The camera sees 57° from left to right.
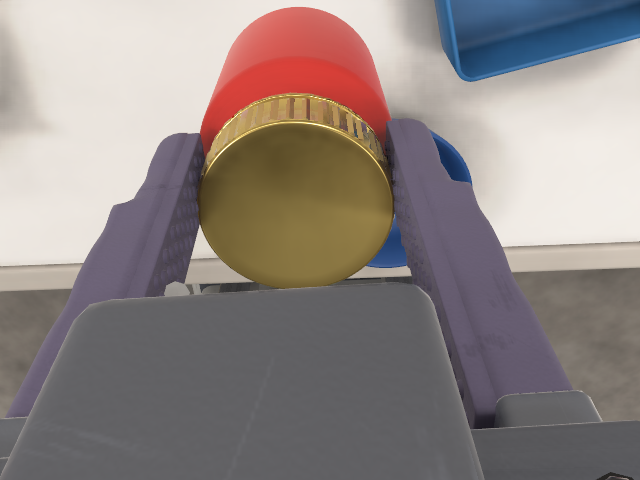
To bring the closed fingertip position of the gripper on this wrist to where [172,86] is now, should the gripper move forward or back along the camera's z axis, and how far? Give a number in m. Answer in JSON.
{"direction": "forward", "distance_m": 0.238}

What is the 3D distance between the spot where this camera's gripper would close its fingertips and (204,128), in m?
0.03

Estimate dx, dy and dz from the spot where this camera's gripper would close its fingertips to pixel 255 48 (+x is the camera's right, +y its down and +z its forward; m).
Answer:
(-0.013, -0.034, 0.013)

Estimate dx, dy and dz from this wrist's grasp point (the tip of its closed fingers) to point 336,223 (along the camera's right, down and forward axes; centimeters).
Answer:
(1.1, 2.0, -1.4)

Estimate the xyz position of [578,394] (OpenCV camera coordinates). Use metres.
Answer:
(0.034, 0.020, 0.078)

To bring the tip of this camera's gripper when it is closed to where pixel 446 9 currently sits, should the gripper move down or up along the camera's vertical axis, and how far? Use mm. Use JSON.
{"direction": "up", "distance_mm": 102}

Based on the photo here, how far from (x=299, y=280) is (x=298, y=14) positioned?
9.8 centimetres

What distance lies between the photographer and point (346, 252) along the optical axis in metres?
0.16

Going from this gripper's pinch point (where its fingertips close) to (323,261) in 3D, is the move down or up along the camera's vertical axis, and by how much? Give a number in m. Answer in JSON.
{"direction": "down", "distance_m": 0.030}

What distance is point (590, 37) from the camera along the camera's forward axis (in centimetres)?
34.3

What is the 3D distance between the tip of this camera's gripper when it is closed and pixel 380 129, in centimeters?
2.5

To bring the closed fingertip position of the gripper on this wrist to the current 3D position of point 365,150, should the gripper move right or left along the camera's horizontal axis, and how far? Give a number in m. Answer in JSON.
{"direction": "right", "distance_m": 0.018}

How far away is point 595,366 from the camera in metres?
1.69

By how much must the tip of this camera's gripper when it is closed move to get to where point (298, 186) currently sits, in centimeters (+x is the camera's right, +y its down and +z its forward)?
(0.2, 1.1, -2.0)

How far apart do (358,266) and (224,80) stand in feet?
0.22

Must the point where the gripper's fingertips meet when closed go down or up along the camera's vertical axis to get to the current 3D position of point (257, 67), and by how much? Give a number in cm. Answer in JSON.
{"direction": "up", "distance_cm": 2.3}

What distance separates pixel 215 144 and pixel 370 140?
0.04m

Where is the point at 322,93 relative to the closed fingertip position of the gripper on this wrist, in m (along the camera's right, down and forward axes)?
(0.008, -0.015, -0.009)

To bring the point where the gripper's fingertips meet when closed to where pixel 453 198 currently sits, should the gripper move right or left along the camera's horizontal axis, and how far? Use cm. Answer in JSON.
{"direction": "right", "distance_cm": 3.5}

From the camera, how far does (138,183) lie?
44.6 centimetres
